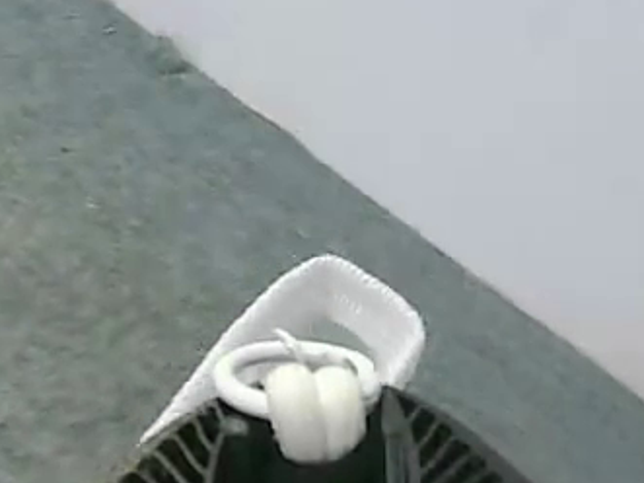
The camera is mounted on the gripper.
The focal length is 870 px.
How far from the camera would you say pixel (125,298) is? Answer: I'd say 0.439 metres.
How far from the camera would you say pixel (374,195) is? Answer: I'd say 0.547 metres.
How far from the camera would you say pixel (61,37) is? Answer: I'd say 0.576 metres.
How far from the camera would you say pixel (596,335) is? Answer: I'd say 0.491 metres.
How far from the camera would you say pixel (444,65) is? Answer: I'd say 0.483 metres.
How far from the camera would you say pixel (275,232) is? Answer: I'd say 0.501 metres.
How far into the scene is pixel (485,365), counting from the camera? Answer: 0.472 metres or so.
